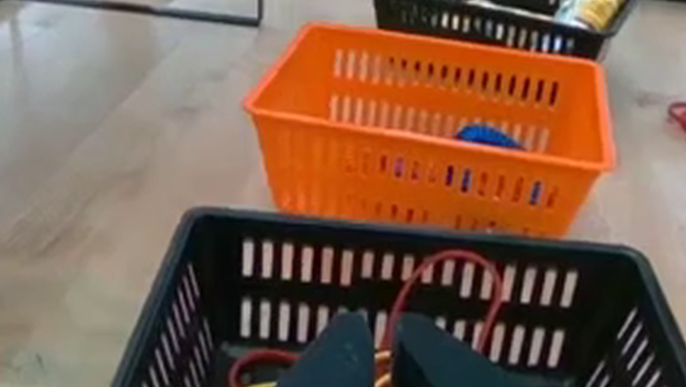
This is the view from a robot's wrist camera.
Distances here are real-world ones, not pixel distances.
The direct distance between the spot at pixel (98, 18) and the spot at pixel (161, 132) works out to nineteen centimetres.
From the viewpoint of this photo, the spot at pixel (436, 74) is forty-two centimetres away.
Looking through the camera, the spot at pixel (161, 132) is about forty-three centimetres away.
